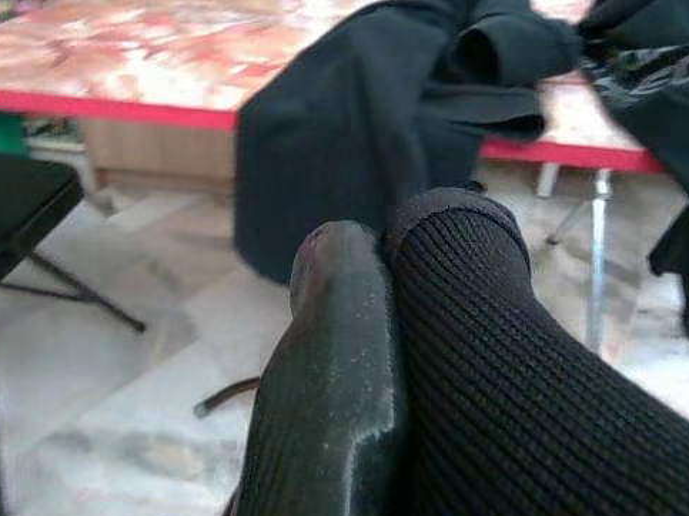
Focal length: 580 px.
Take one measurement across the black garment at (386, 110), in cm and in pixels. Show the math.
Physical size: about 29.2 cm
Edge pixels: (238, 191), (551, 21)
Apparent size = sqrt((551 - 238)^2 + (191 - 21)^2) = 356 px
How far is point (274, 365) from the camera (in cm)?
7.2
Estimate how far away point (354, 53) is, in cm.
44.0
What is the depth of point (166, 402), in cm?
103.5
